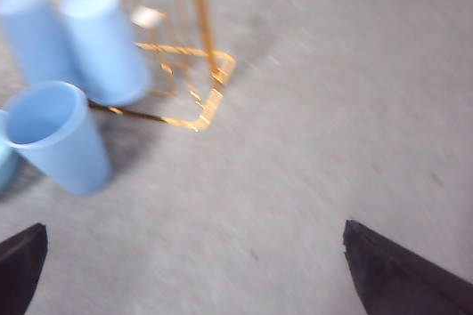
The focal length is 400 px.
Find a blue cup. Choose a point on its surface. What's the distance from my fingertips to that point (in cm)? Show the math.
Where the fingertips would meet: at (198, 235), depth ≈ 12.3 cm
Blue cup: at (36, 129), depth ≈ 41.0 cm
Ahead = object depth - fingertip depth = 41.0 - 12.3 = 28.7 cm
Right of the fingertips ≈ -16.2 cm
Down from the fingertips ≈ -4.0 cm
Total distance = √(ahead² + right² + down²) = √(28.7² + (-16.2)² + (-4.0)²) = 33.2 cm
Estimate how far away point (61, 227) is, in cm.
42.7
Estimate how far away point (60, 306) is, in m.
0.374
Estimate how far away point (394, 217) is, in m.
0.363
